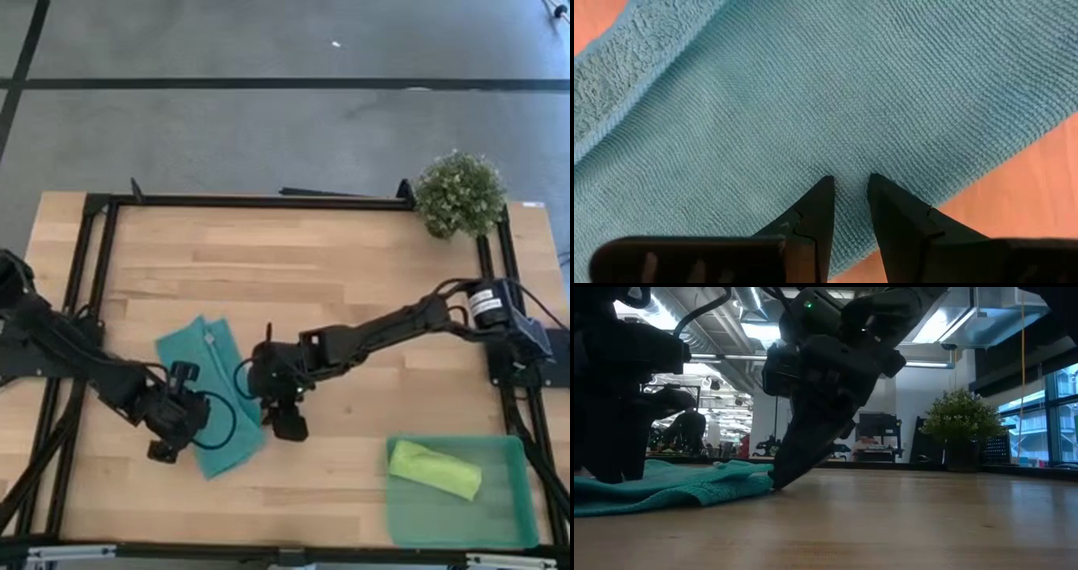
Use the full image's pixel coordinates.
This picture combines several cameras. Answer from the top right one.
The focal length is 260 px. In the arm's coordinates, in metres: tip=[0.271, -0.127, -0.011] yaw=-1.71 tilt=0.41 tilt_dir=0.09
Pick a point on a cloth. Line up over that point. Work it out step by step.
Cloth: at (850, 185)
Spot straight below the gripper: (851, 188)
Gap right in the image ≈ 0.000 m
Gap up in the image ≈ 0.003 m
Image right, in the arm's axes = (cos(yaw), sin(yaw)) = (cos(-1.71), sin(-1.71)) = (-0.139, -0.990)
Image up, in the arm's axes = (-sin(yaw), cos(yaw)) = (0.990, -0.139)
Move = gap right × image right + gap up × image up = 0.000 × (-0.139, -0.990) + 0.003 × (0.990, -0.139) = (0.003, 0.000) m
New position = tip + move = (0.271, -0.127) + (0.003, 0.000) = (0.274, -0.127) m
Length of the move = √(0.003² + 0.000²) = 0.003 m
Already lined up (within 0.02 m)? 0.003 < 0.02, so yes
